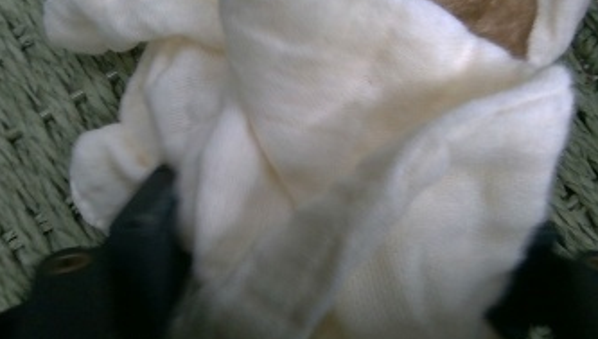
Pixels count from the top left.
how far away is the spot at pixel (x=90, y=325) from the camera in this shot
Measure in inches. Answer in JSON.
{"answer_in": 2.0}
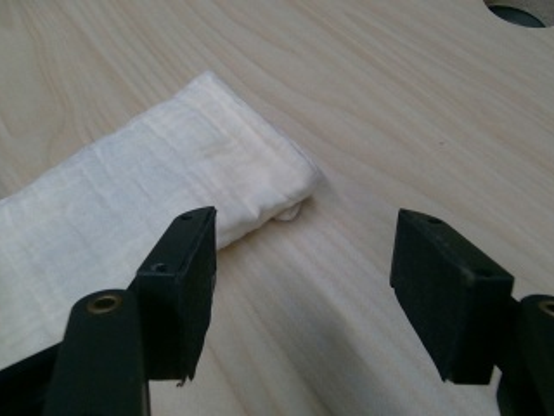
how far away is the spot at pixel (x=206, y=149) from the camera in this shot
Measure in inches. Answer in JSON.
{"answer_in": 6.9}
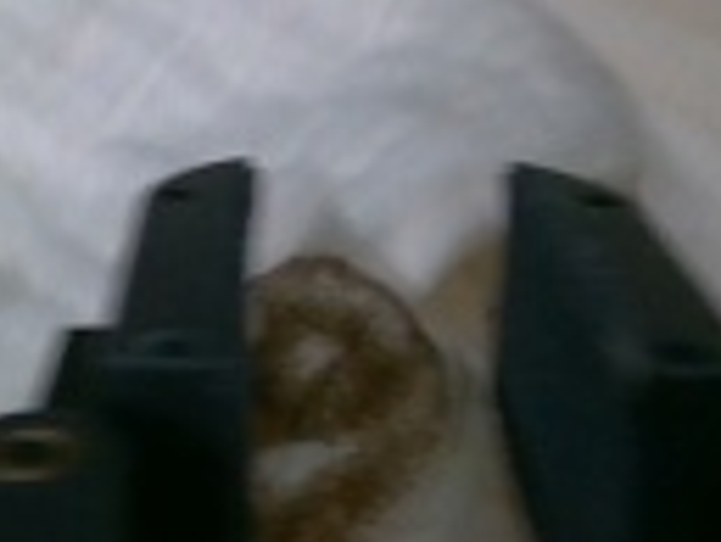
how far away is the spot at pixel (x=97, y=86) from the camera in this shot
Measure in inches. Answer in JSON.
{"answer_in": 6.3}
